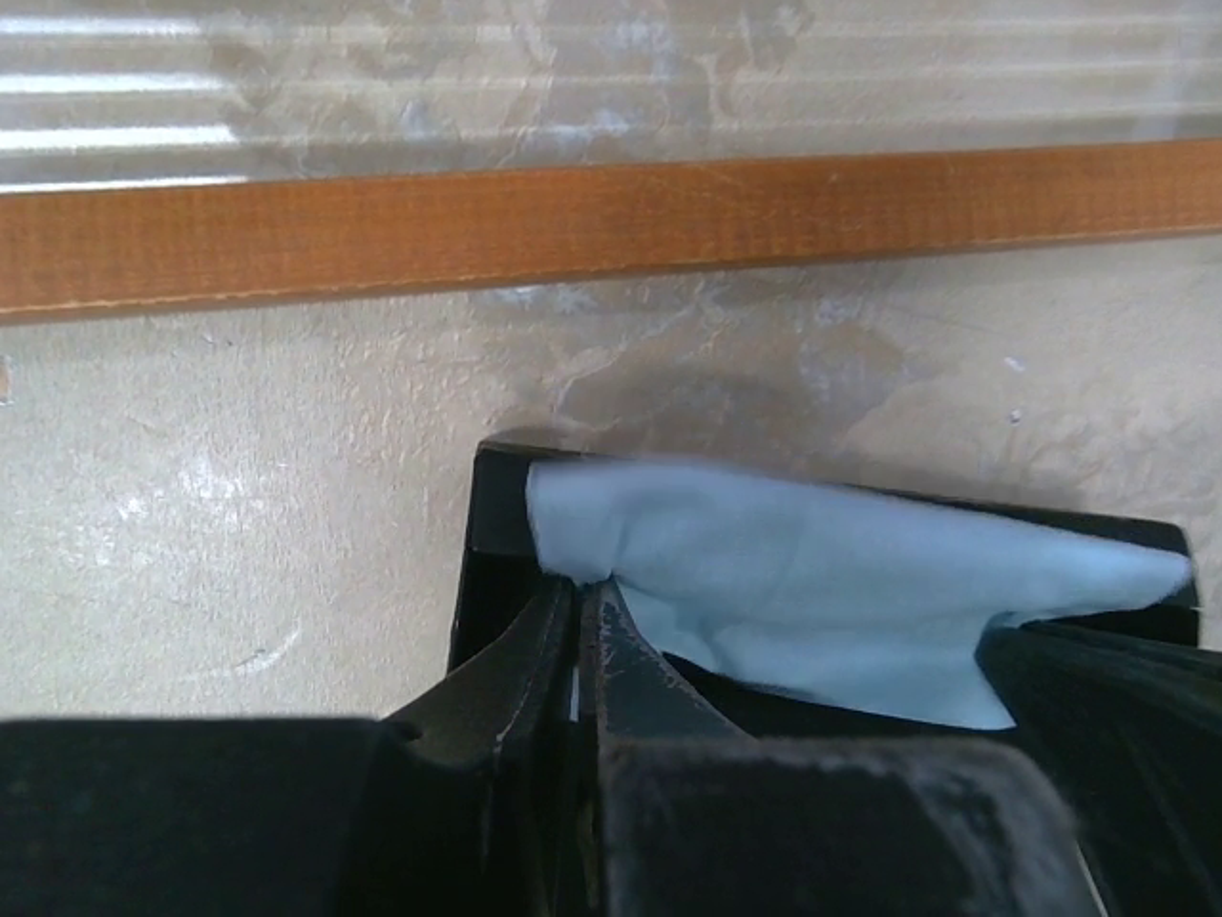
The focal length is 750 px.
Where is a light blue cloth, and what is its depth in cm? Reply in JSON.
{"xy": [842, 597], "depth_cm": 15.8}
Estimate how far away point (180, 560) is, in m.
0.151
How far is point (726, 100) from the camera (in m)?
0.164
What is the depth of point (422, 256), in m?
0.132
